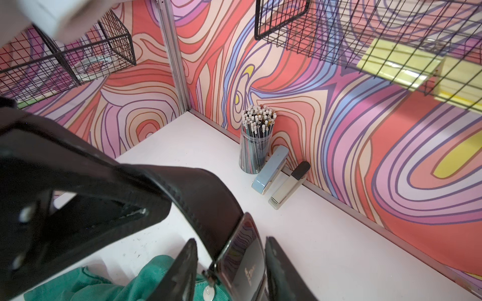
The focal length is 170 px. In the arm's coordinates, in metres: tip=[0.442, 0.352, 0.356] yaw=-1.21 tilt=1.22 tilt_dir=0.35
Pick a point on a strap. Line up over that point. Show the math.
Strap: at (191, 187)
Where the gripper would land: (233, 254)
Error right in the image ~ -0.026 m
Error up in the image ~ 0.025 m
Image right, in the arm's axes = (cos(yaw), sin(yaw)) = (cos(-1.21), sin(-1.21)) = (0.353, -0.936)
Image up, in the arm's axes = (-sin(yaw), cos(yaw)) = (0.936, 0.353)
Move = error right * image right + error up * image up = -0.026 * (0.353, -0.936) + 0.025 * (0.936, 0.353) = (0.014, 0.033) m
Goal = tip + move = (0.442, 0.352) + (0.014, 0.033) = (0.456, 0.385) m
Distance to move = sqrt(0.014**2 + 0.033**2) = 0.036 m
Lined up to begin with (within 0.02 m)? 0.036 >= 0.02, so no
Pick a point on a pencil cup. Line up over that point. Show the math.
Pencil cup: at (255, 146)
Where the gripper would land: (233, 254)
Error right in the image ~ 0.062 m
Error up in the image ~ 0.286 m
Image right, in the arm's axes = (cos(yaw), sin(yaw)) = (cos(-1.21), sin(-1.21)) = (0.353, -0.936)
Image up, in the arm's axes = (-sin(yaw), cos(yaw)) = (0.936, 0.353)
Move = error right * image right + error up * image up = 0.062 * (0.353, -0.936) + 0.286 * (0.936, 0.353) = (0.290, 0.043) m
Goal = tip + move = (0.442, 0.352) + (0.290, 0.043) = (0.732, 0.395) m
Distance to move = sqrt(0.290**2 + 0.043**2) = 0.293 m
Lined up to begin with (within 0.02 m)? 0.293 >= 0.02, so no
